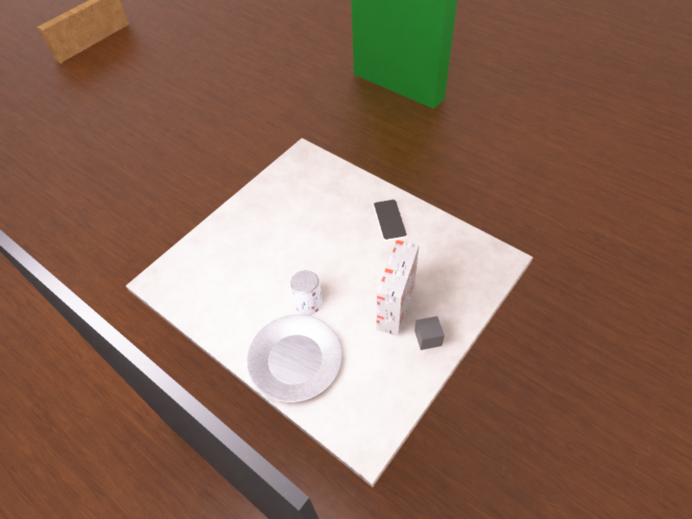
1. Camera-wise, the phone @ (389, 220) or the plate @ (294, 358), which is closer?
The plate
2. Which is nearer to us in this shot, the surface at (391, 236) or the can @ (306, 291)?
The can @ (306, 291)
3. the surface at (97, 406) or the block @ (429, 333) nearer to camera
The block @ (429, 333)
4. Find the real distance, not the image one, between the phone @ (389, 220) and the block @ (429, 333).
About 0.42 meters
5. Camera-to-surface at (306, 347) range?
About 1.32 meters
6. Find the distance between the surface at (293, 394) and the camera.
About 1.24 meters
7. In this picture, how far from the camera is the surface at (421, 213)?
About 1.57 meters
